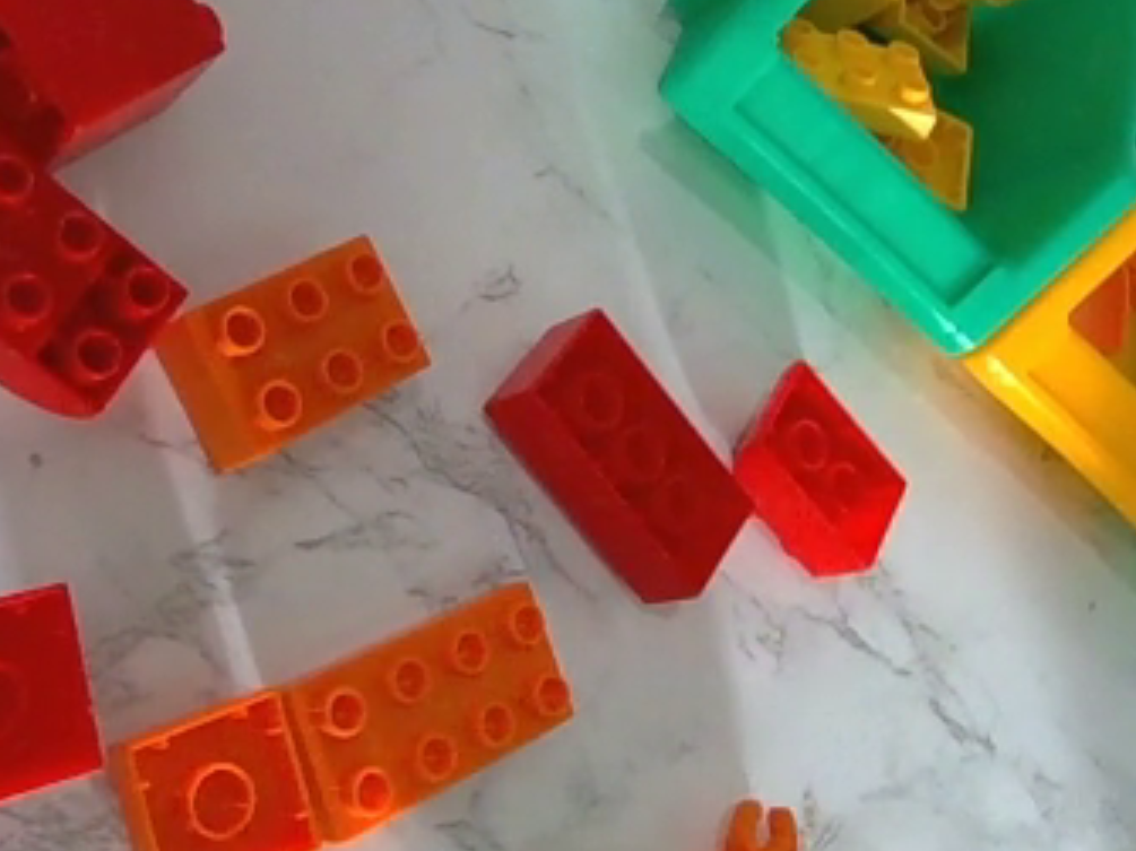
(1) Were the orange brick @ x=293, y=347 swapped with the red studded block @ x=1, y=242, would the orange brick @ x=293, y=347 move toward the right side of the frame?
Solution: no
(2) If each half of the frame held a separate inventory, which half's inventory, right or left, would be missing the orange brick @ x=293, y=347?
Solution: right
(3) Would the red studded block @ x=1, y=242 sit on the left once the photo is rotated through 180 degrees?
Solution: no
